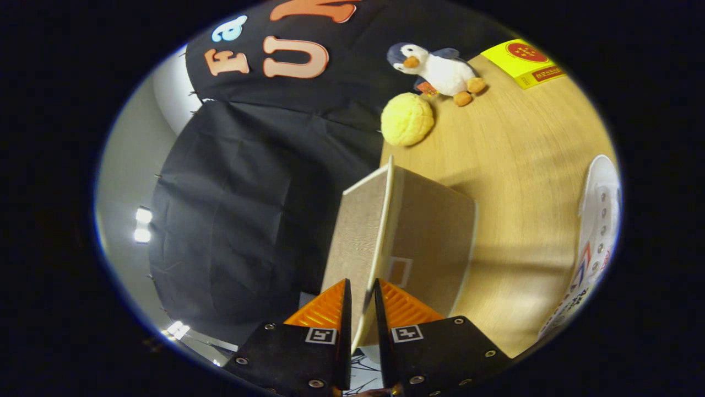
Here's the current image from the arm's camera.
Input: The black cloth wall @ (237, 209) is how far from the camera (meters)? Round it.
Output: 0.78 m.
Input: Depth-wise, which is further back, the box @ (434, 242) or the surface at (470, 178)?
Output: The surface at (470, 178).
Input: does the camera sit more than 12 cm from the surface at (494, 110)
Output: yes
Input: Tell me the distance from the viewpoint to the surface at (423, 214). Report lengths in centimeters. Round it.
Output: It's roughly 20 cm from the lens.
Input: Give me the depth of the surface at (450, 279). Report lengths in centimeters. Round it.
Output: 22 cm.
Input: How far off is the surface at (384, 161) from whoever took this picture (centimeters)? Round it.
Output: About 69 cm from the camera.
